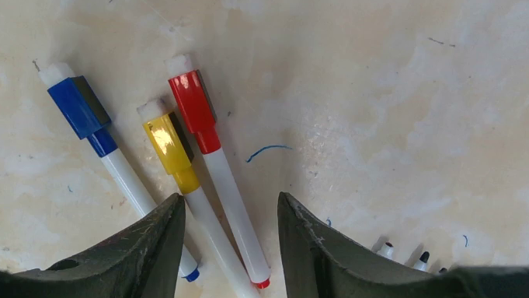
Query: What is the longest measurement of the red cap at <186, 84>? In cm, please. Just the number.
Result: 3.3
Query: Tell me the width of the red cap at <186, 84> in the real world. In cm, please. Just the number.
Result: 1.2
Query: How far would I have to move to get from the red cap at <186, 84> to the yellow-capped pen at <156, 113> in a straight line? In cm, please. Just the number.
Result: 2.3
